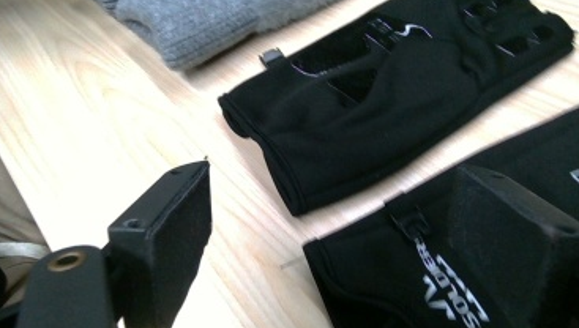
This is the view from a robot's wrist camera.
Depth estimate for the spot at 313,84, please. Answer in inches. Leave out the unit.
7.2

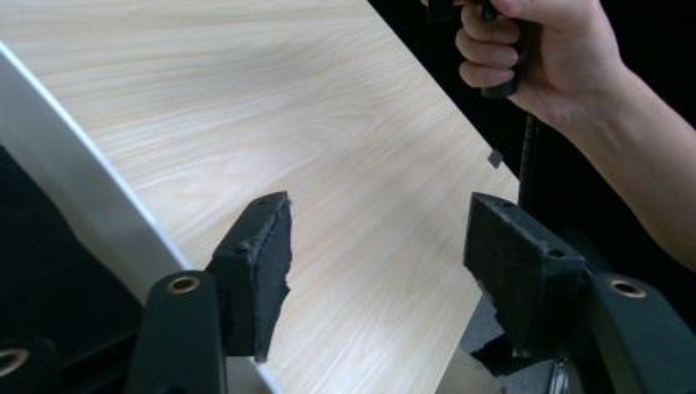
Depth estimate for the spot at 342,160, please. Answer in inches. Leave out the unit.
14.6

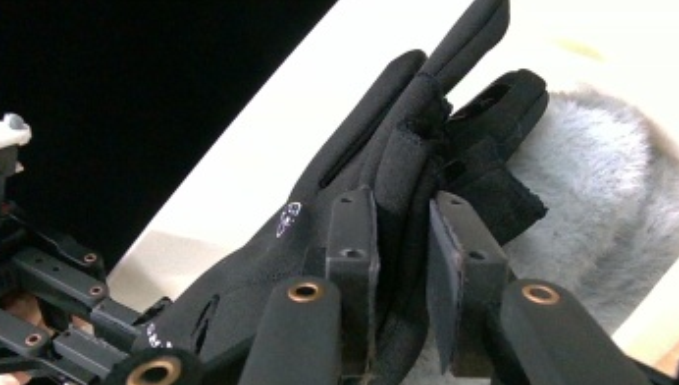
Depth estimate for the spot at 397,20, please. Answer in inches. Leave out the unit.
8.9

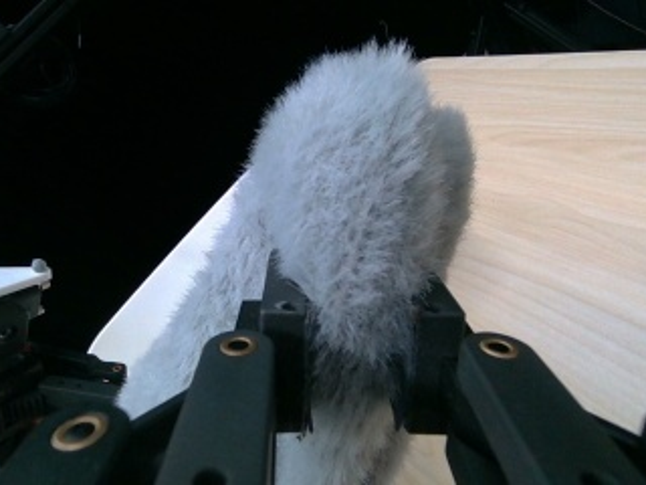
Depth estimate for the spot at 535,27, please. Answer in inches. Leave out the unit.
48.8

